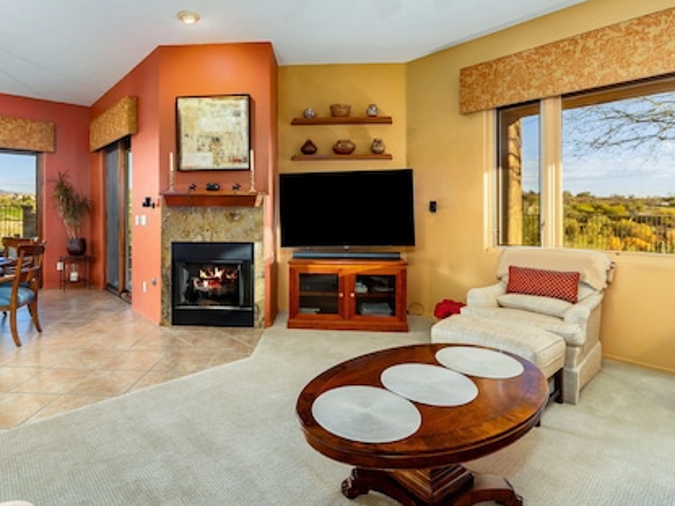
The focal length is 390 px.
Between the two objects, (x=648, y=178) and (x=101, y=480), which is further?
(x=648, y=178)

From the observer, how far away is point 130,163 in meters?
4.58

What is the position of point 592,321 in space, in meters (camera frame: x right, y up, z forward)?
(1.70, -0.43, 2.97)

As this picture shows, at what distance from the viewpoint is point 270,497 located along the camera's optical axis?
167cm

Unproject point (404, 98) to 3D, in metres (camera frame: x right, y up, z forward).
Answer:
(0.71, 1.75, 4.37)

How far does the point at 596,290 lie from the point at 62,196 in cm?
643

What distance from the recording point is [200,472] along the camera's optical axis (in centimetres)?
178

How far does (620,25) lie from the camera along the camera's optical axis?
3.10 meters

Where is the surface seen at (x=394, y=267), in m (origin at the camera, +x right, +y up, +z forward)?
(0.50, -0.11, 3.83)

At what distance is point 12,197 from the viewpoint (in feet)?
16.9

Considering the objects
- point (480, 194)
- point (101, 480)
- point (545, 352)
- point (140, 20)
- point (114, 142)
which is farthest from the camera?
point (114, 142)

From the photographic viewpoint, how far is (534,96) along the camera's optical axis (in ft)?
11.6

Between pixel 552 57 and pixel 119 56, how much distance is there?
13.7ft

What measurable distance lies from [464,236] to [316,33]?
8.06 ft

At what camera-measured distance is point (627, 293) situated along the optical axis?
337 centimetres

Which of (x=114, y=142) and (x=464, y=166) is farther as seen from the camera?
(x=114, y=142)

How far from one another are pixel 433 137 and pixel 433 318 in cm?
191

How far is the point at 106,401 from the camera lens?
2.34 metres

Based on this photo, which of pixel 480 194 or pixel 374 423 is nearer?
pixel 374 423

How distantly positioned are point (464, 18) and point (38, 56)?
14.1ft

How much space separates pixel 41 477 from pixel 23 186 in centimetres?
530

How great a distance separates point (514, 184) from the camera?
3.89m

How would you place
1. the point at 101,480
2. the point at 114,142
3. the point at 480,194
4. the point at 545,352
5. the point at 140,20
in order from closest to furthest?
the point at 101,480, the point at 545,352, the point at 140,20, the point at 480,194, the point at 114,142
